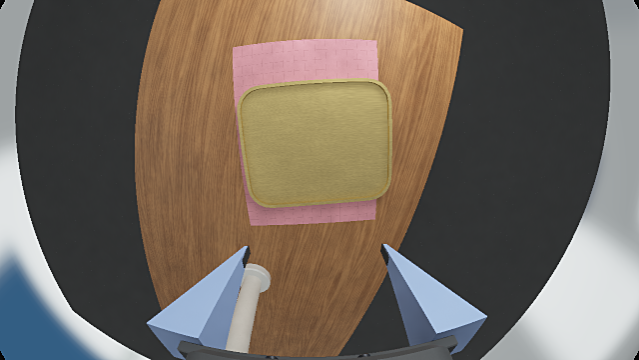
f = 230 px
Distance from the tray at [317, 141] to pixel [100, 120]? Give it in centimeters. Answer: 196.6 centimeters.
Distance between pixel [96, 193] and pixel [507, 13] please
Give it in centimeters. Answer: 394.3 centimeters.
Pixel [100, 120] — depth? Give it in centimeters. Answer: 116.5 centimeters.
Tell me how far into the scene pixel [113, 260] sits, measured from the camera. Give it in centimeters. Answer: 159.6 centimeters.
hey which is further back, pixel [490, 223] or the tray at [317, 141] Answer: Pixel [490, 223].
